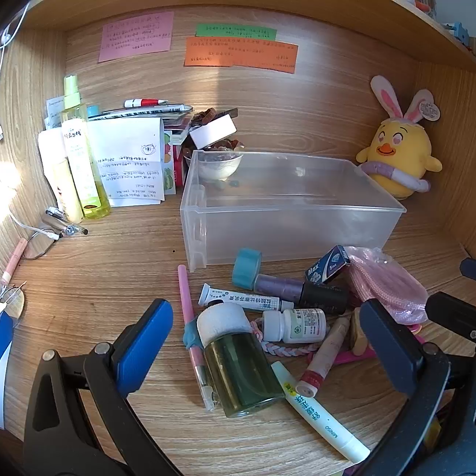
Suppose the right side of the image were blacked out. Would the yellow chick plush be hidden?
A. yes B. no
=> A.
If the camera were focused on the pale green tube, would switching to the yellow chick plush mean focusing nearer?
A. no B. yes
=> A.
If someone pokes the left side of the green bottle seen at (92, 197) from the camera's perspective, does it slide farther or closer with respect to the pale green tube?
A. farther B. closer
=> B.
If you rotated the image a half turn, which side of the yellow chick plush would the green bottle seen at (92, 197) be on, left or right?
A. left B. right
=> B.
Scanning the photo bottom row first and moving up, which gets encountered earlier, the yellow chick plush or the pale green tube?
A. the yellow chick plush B. the pale green tube
=> B.
Sliding the pale green tube straight sideways out of the frame, which way is the longer trip, left or right?
A. right B. left
=> B.
